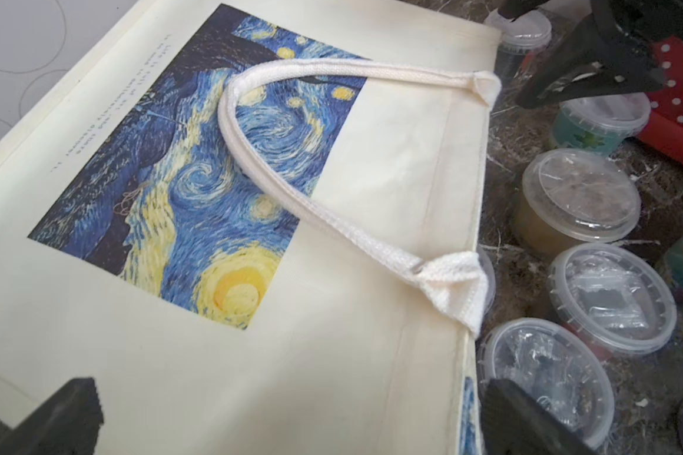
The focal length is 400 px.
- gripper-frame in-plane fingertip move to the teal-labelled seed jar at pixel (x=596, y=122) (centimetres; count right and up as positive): (27.2, -3.2)
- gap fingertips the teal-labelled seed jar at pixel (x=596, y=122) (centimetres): 38.5
